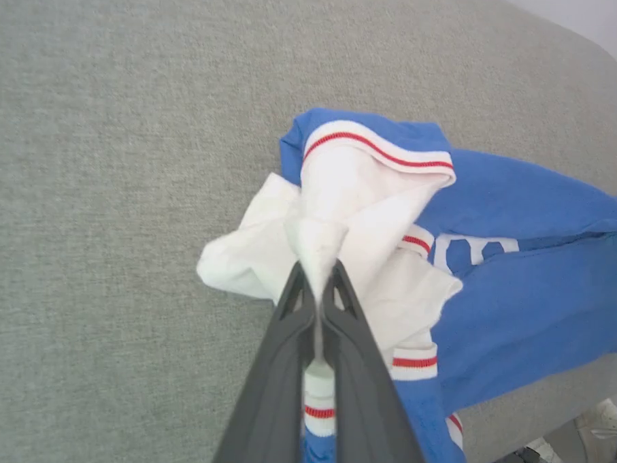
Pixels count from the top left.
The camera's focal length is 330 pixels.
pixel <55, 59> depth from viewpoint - 17.0 cm
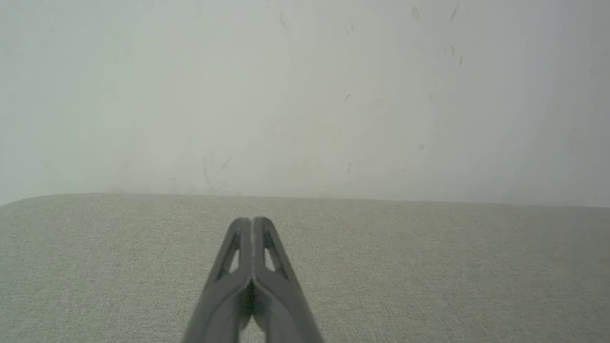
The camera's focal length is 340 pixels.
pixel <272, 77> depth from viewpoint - 56.6 cm
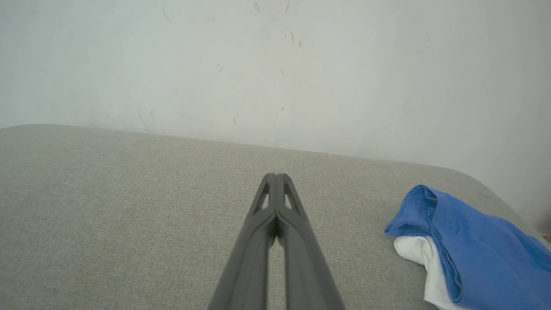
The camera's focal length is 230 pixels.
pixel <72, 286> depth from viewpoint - 19.7 cm
